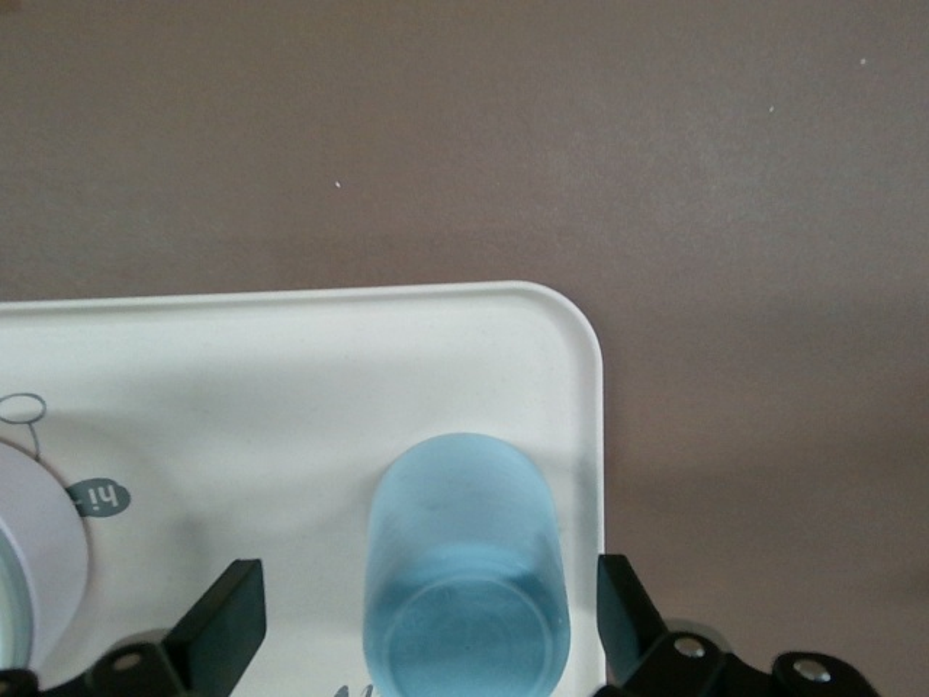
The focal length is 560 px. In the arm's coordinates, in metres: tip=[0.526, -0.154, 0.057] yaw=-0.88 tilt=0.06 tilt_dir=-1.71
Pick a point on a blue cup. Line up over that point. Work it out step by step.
Blue cup: at (465, 583)
Where the gripper would land: (433, 567)
Error right in the picture ≈ 0.009 m
Error up in the picture ≈ 0.009 m (measured parallel to the ground, though from here the point appears below the landing spot)
Picture right, in the arm's axes = (cos(yaw), sin(yaw)) = (cos(-0.88), sin(-0.88)) = (0.637, -0.771)
Picture up, in the arm's axes = (-sin(yaw), cos(yaw)) = (0.771, 0.637)
Move = error right * picture right + error up * picture up = 0.009 * (0.637, -0.771) + 0.009 * (0.771, 0.637) = (0.013, -0.001) m
New position = tip + move = (0.526, -0.154) + (0.013, -0.001) = (0.539, -0.155) m
Length of the move = sqrt(0.013^2 + (-0.001)^2) = 0.013 m
Lined up already (within 0.02 m)? 0.013 < 0.02, so yes
